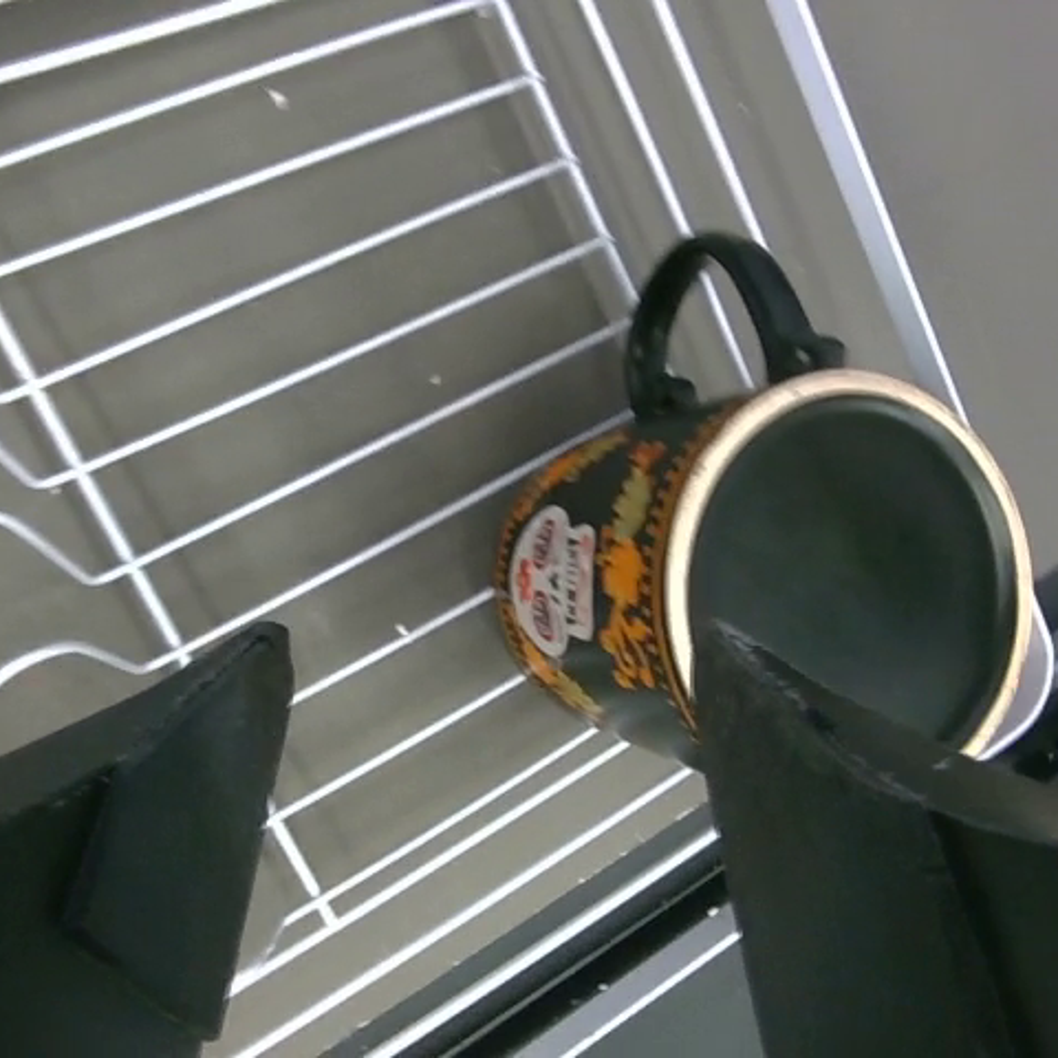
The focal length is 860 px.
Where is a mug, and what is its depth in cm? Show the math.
Location: (825, 512)
Edge pixels: (597, 436), (1015, 690)
Size in the image = √((1015 - 597)² + (690 - 436)²) = 489 px
Physical size ≈ 12.2 cm
Distance from the camera = focal length × physical size / size in the image = 860 × 12.2 / 489 = 21.5 cm
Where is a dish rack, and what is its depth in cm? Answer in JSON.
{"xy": [188, 320], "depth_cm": 27.8}
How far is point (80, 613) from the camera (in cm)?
27.2
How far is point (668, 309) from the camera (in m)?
0.264
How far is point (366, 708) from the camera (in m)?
0.300
